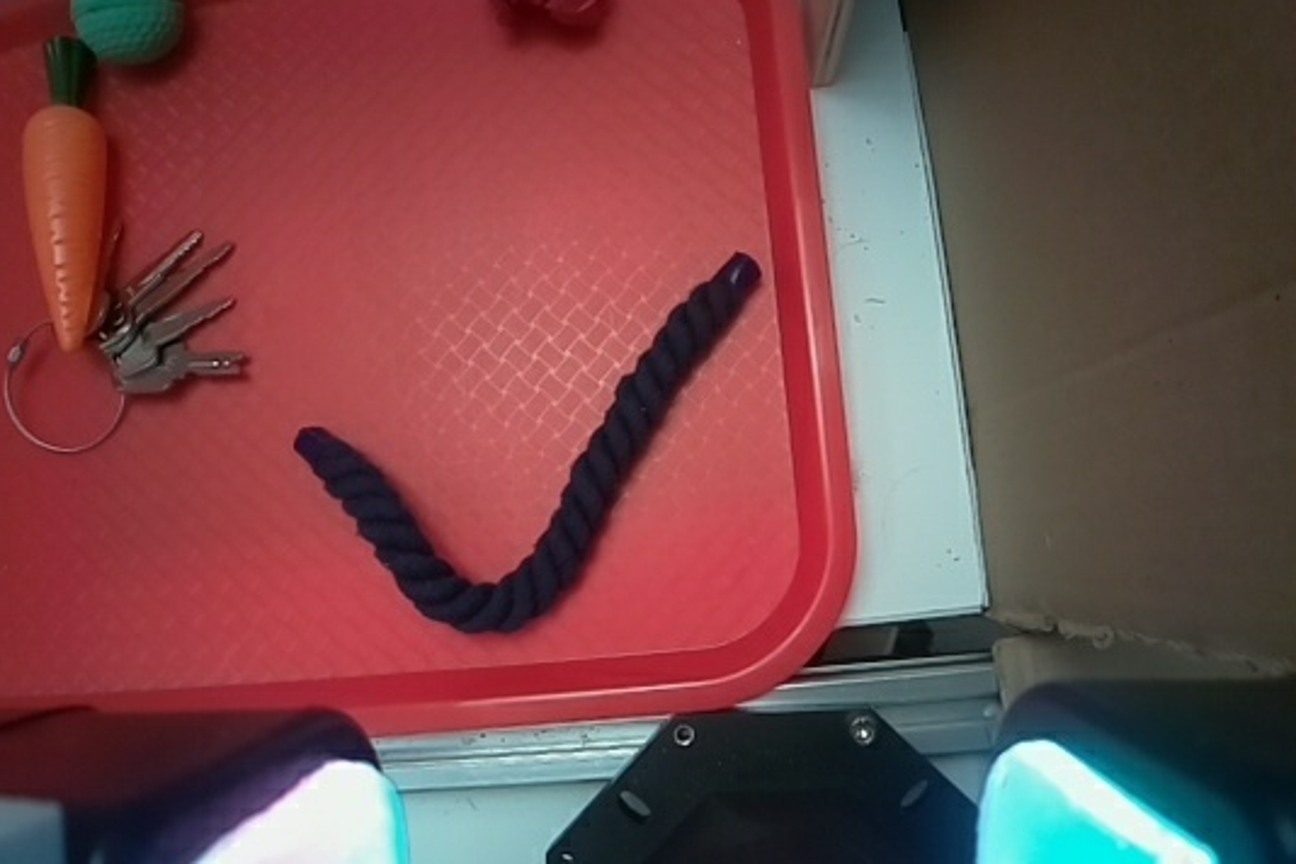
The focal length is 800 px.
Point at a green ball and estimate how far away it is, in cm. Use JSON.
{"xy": [127, 8], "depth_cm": 28.5}
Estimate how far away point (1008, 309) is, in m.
0.251
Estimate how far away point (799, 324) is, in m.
0.289
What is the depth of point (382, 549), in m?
0.284
